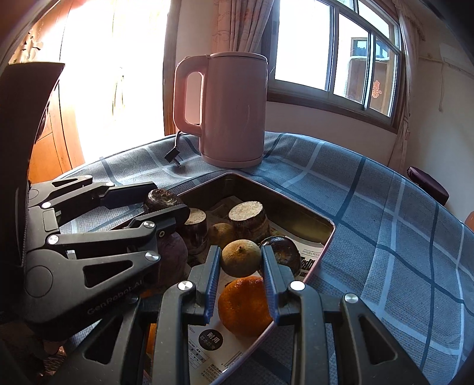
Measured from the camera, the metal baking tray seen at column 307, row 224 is 18.9 centimeters away.
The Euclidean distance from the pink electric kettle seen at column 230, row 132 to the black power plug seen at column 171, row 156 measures 12.3 centimeters.
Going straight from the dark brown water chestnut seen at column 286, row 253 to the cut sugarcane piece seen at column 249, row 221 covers 4.6 centimeters.
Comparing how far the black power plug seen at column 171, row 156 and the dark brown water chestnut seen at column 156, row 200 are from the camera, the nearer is the dark brown water chestnut.
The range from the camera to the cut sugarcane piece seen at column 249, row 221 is 17.3 centimeters.
